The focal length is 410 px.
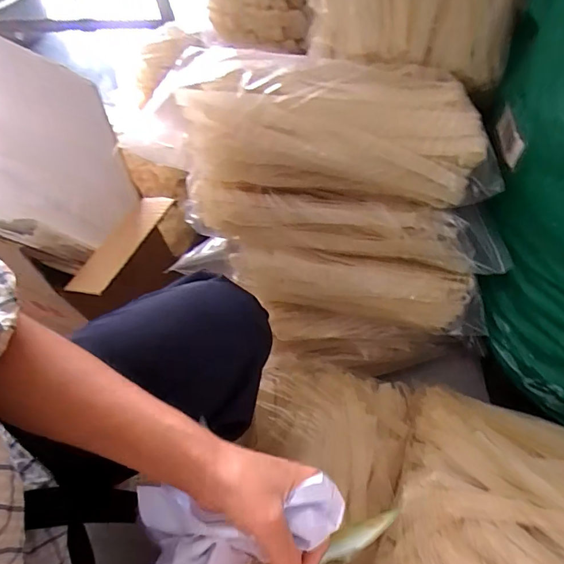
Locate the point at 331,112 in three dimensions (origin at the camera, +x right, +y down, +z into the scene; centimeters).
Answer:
(6.1, -18.6, 48.5)

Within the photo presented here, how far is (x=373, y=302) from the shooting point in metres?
0.595

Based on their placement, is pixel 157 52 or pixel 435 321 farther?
pixel 157 52

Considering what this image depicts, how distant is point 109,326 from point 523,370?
1.824ft

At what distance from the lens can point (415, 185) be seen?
500 millimetres

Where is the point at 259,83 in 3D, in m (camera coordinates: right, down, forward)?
(-0.018, -0.214, 0.492)

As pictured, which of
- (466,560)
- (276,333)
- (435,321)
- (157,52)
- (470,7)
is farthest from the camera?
(157,52)

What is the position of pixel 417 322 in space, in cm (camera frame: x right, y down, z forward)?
(21.3, 6.5, 61.5)

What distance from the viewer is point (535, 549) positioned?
14.34 inches

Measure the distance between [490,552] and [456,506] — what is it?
0.054 meters

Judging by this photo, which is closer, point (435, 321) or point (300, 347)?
point (435, 321)

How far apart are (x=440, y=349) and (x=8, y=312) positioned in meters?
0.609

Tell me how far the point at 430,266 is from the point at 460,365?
0.252m

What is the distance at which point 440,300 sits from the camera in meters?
0.568

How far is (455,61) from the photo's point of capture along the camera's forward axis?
521 millimetres

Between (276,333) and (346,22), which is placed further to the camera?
(276,333)

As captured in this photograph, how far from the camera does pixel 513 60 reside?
531 mm

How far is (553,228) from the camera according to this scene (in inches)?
16.93

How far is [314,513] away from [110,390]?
176mm

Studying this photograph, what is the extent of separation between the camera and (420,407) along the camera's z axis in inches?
21.46

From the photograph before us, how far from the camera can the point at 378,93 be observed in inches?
19.55

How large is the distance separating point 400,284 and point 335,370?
0.568ft

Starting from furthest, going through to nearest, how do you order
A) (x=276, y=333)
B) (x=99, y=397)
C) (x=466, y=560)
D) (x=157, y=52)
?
(x=157, y=52)
(x=276, y=333)
(x=466, y=560)
(x=99, y=397)
